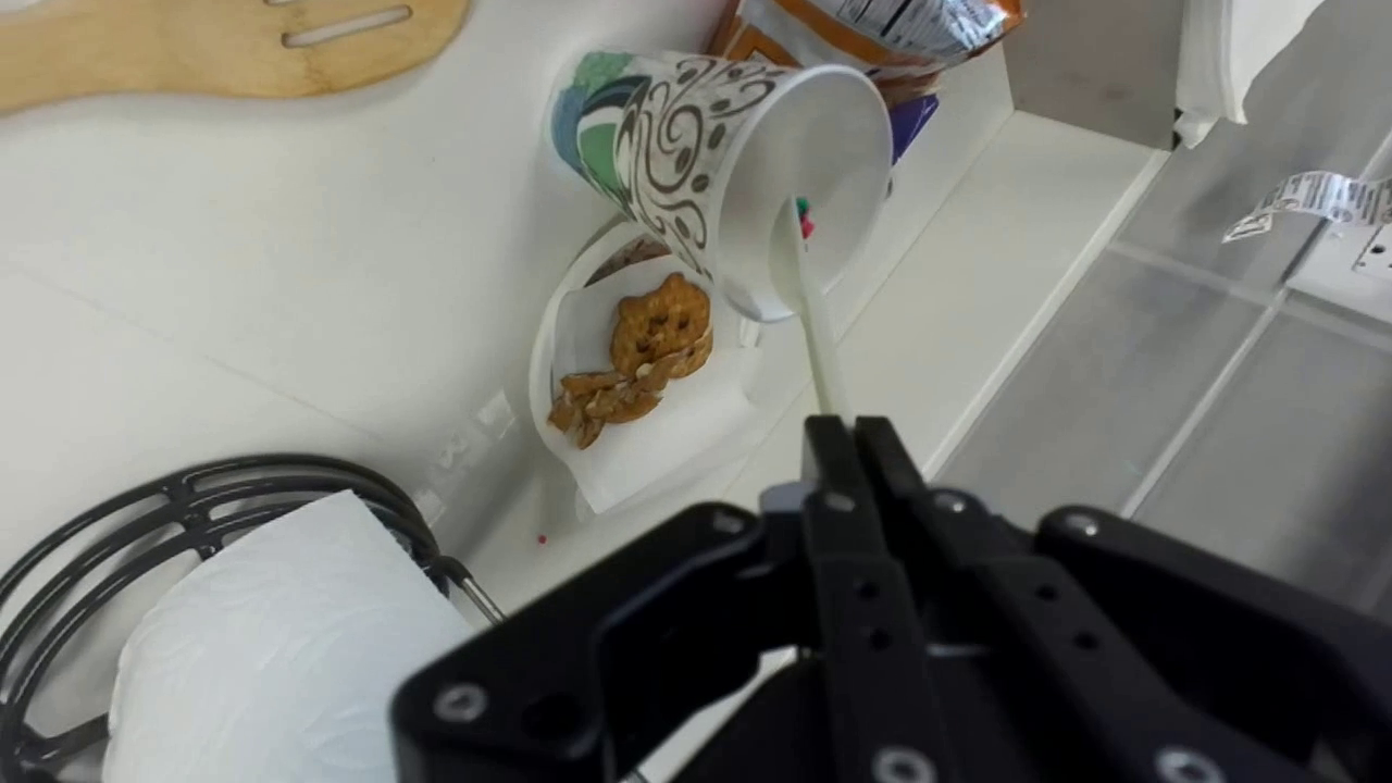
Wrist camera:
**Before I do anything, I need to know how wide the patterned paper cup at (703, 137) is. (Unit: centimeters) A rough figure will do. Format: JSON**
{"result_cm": 7}

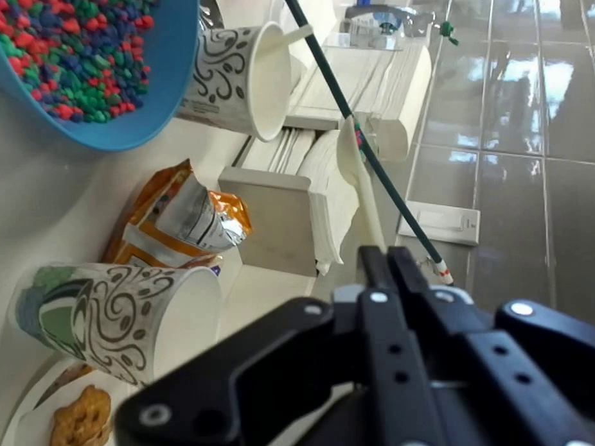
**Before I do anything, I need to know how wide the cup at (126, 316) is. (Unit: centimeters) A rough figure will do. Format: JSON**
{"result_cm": 7}

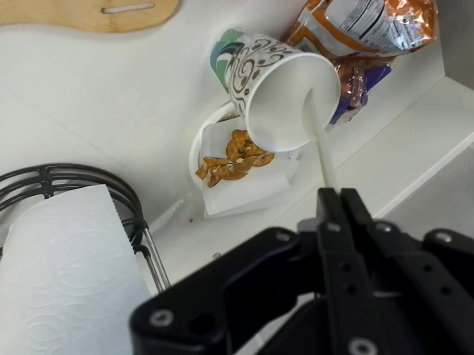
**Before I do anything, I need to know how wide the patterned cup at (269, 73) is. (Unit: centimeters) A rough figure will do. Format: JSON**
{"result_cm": 8}

